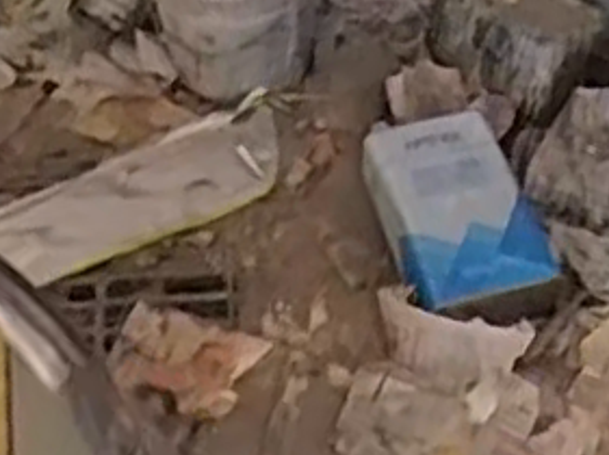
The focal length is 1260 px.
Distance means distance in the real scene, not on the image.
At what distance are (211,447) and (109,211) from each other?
398 mm

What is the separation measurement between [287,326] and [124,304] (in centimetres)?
22.6

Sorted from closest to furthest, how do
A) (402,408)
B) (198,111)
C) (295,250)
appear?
(402,408)
(295,250)
(198,111)

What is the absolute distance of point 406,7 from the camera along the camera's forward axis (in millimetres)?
1896

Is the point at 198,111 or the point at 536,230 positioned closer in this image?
the point at 536,230

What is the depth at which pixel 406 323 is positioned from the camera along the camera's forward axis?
164.3 cm

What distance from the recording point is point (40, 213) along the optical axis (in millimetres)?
1794

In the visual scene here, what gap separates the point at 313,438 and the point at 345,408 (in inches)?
2.26

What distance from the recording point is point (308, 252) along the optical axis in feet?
5.760

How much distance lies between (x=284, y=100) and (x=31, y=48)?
41.9 cm

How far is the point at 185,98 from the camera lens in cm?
196.7

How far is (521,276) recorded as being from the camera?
162.4 cm

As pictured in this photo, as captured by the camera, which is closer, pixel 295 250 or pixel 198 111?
pixel 295 250

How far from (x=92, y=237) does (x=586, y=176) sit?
682mm

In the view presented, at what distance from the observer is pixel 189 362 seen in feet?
5.437

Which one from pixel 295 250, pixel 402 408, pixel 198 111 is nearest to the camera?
pixel 402 408

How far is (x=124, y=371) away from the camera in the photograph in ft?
5.311

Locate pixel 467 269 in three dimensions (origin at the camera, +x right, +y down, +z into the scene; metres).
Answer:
(0.208, 0.053, 1.644)

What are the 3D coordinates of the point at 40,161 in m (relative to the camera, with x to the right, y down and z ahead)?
(-0.398, -0.099, 1.883)

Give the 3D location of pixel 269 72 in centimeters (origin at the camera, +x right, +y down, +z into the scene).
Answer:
(-5.2, -23.3, 188.8)

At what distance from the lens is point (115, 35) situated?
1958 mm

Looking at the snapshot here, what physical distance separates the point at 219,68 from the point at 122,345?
46.6 cm
